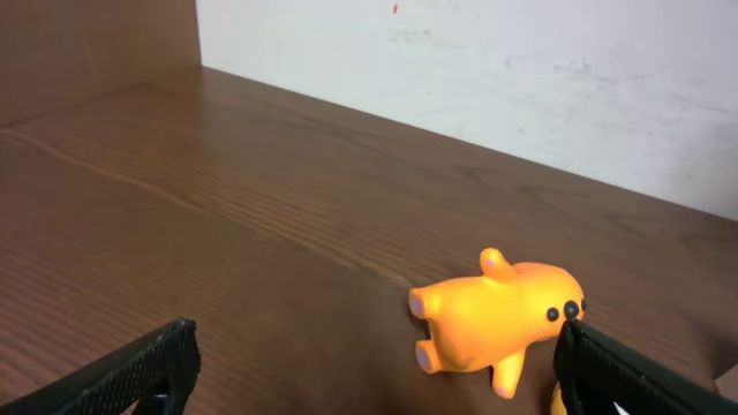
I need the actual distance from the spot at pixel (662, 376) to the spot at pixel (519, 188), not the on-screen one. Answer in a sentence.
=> The spot at pixel (662, 376) and the spot at pixel (519, 188) are 47.7 centimeters apart.
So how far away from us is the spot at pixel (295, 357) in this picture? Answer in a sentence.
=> Looking through the camera, the spot at pixel (295, 357) is about 26.4 centimeters away.
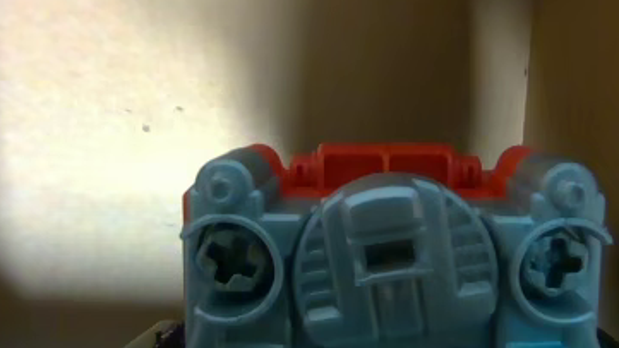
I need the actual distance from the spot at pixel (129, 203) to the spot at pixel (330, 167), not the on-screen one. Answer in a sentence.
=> The spot at pixel (129, 203) and the spot at pixel (330, 167) are 10.3 centimeters apart.
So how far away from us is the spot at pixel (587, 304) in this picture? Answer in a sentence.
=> Looking through the camera, the spot at pixel (587, 304) is about 6.6 centimeters away.
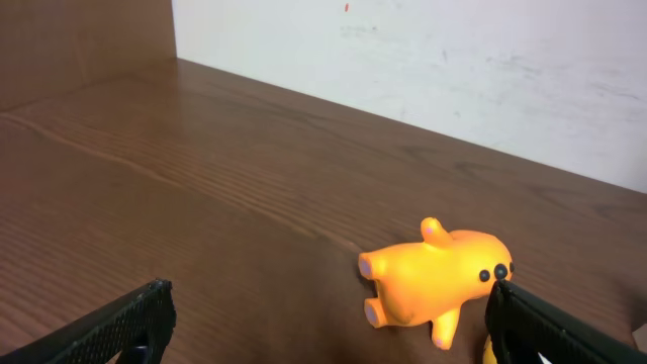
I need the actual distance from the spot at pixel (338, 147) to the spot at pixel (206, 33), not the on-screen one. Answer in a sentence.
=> The spot at pixel (338, 147) and the spot at pixel (206, 33) are 38.3 centimeters apart.
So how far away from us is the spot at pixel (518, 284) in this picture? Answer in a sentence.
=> Looking through the camera, the spot at pixel (518, 284) is about 33.5 centimeters away.
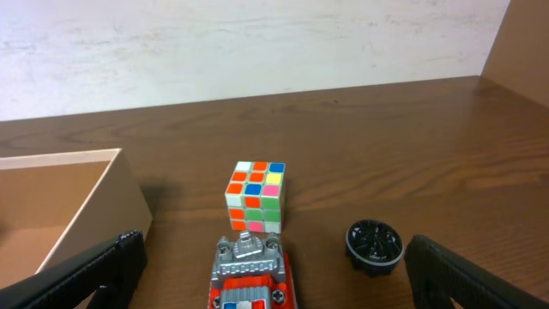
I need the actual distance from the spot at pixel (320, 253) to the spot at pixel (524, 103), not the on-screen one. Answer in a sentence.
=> The spot at pixel (320, 253) and the spot at pixel (524, 103) are 51.2 centimeters apart.
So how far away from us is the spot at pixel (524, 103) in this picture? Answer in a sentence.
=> Looking through the camera, the spot at pixel (524, 103) is about 50.6 centimeters away.
